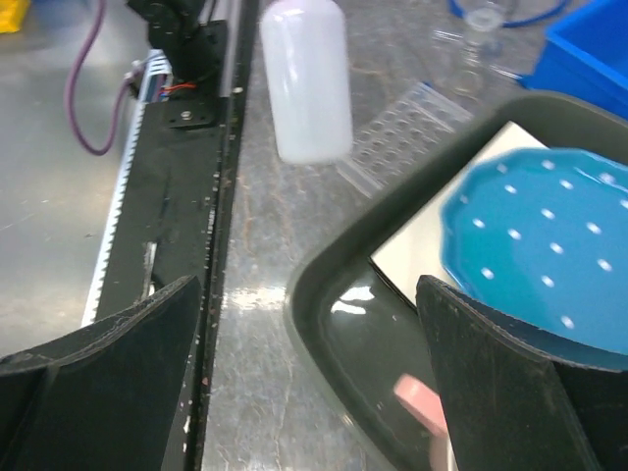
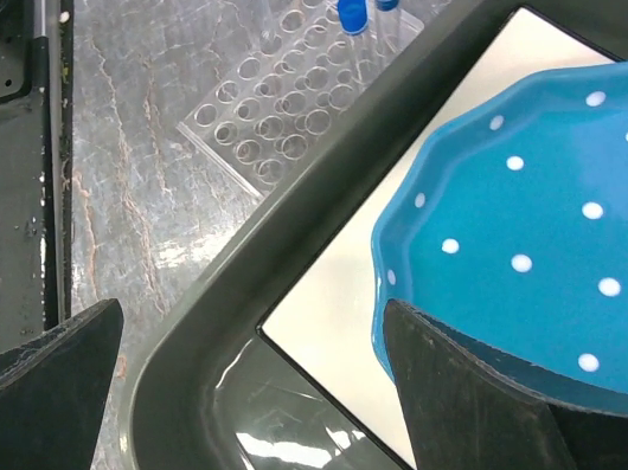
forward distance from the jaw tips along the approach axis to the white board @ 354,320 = 1.5 inches
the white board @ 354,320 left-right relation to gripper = right
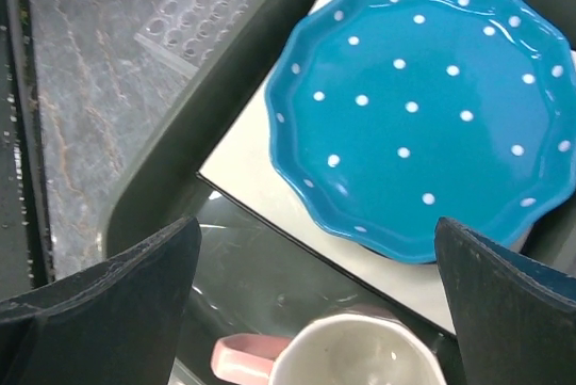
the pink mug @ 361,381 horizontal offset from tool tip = 1.1 inches right
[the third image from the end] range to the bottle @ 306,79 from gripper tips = 6.5 inches
